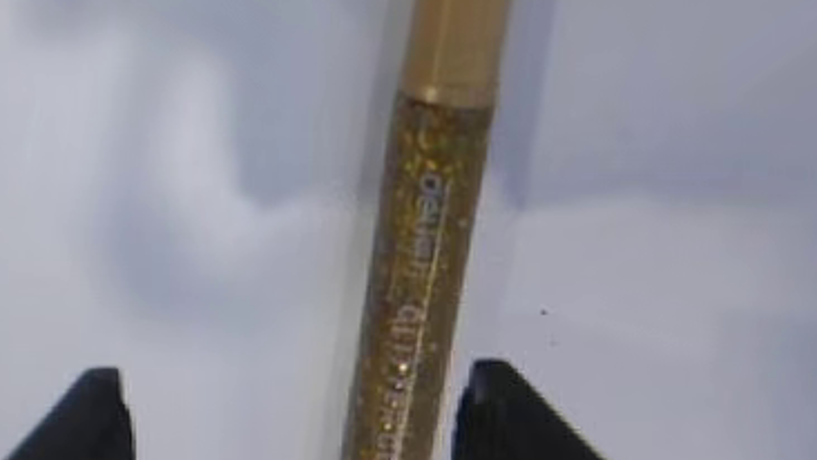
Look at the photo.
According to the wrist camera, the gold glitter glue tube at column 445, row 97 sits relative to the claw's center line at 2 cm up.
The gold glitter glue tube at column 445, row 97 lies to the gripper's right.
